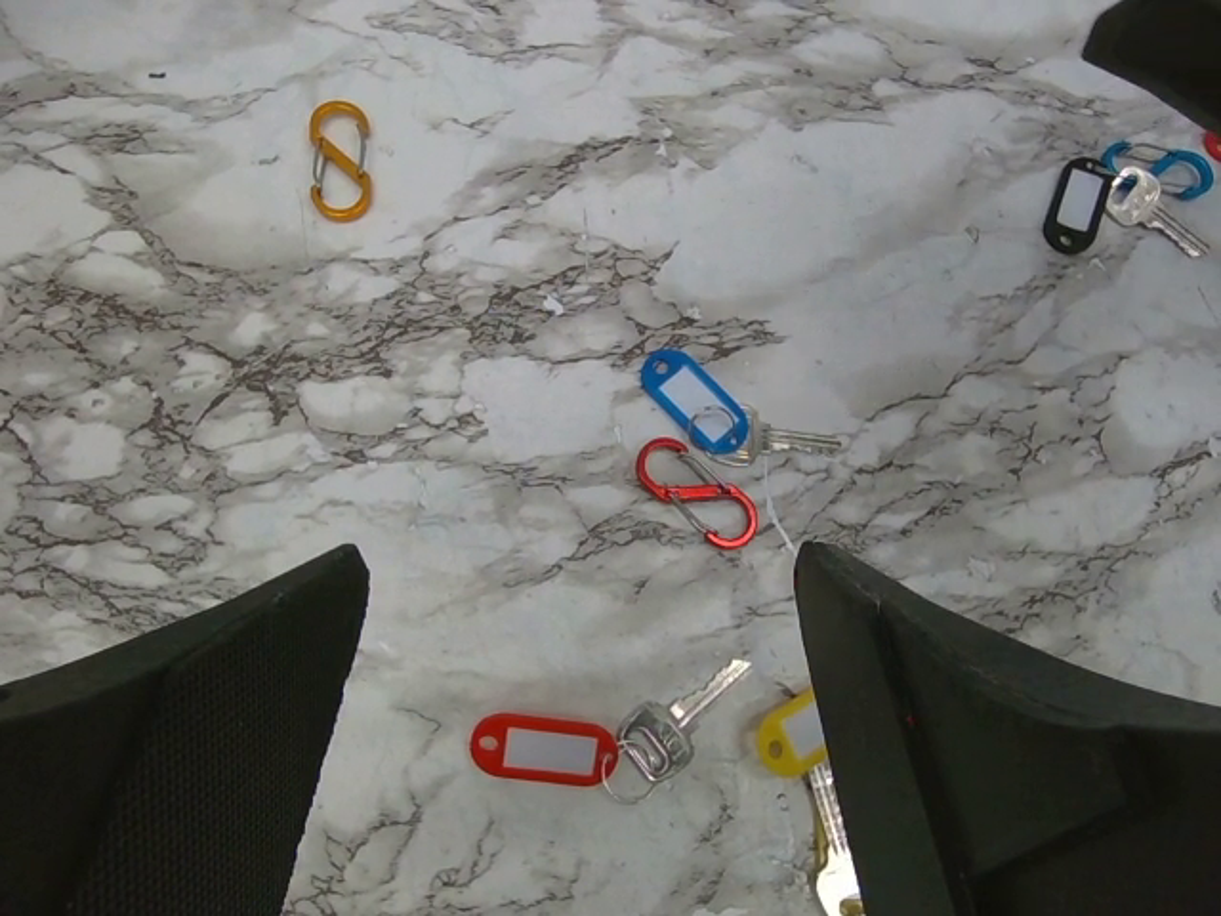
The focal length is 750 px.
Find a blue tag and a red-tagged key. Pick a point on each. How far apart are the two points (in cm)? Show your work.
Blue tag: pixel (676, 382), depth ≈ 28.7 cm
Red-tagged key: pixel (516, 745), depth ≈ 24.5 cm
Offset across the image ≈ 13.6 cm
Depth offset = 28.7 - 24.5 = 4.2 cm
Straight-line distance = √(offset across the image² + depth offset²) = √(13.6² + 4.2²) = 14.2 cm
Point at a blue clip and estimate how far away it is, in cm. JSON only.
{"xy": [1164, 161], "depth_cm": 33.9}
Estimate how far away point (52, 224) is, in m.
0.28
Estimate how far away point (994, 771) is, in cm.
7.4
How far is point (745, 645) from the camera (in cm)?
26.7
